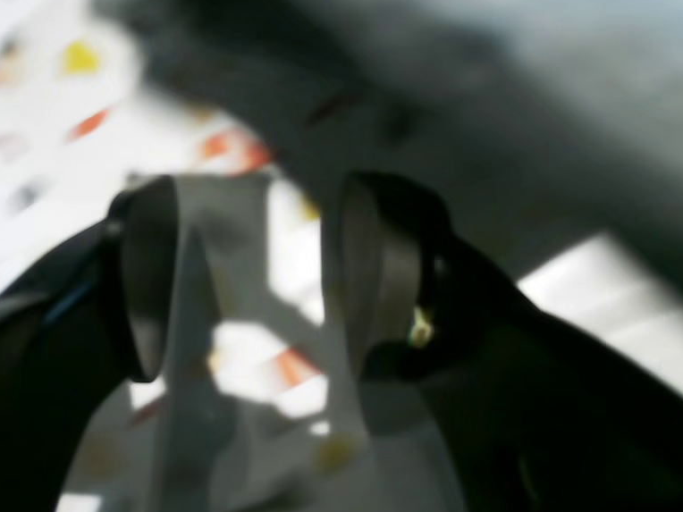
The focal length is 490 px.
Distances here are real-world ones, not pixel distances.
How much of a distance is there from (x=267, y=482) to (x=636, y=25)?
132 mm

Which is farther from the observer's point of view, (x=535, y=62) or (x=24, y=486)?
(x=535, y=62)

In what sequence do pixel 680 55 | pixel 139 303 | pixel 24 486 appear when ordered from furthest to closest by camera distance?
pixel 680 55
pixel 139 303
pixel 24 486

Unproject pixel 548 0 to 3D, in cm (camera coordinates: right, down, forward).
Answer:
(4.5, -5.6, 11.3)

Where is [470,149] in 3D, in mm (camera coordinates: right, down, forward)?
(28, -24, 114)

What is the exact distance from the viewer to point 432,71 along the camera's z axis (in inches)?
4.49

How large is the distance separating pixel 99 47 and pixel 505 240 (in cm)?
11.0

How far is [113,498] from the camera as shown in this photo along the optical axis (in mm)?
119

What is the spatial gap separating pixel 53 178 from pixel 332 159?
7.3cm

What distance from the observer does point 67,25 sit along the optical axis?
117mm

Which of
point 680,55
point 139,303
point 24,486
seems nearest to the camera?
point 24,486

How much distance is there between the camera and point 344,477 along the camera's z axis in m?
0.117

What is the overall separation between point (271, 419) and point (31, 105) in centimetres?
10.3

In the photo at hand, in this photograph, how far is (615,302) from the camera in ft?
0.371

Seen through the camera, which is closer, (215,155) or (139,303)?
(139,303)

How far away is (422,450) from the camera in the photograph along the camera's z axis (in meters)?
0.116

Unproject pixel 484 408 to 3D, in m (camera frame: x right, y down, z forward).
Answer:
(0.021, 0.023, 0.079)

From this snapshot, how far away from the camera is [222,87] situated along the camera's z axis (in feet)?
0.381

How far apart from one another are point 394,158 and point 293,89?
2.9 centimetres

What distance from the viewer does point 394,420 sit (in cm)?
11.6

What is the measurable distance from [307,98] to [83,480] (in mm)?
113

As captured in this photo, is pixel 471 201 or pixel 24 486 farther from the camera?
pixel 471 201

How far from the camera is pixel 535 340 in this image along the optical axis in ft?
0.223
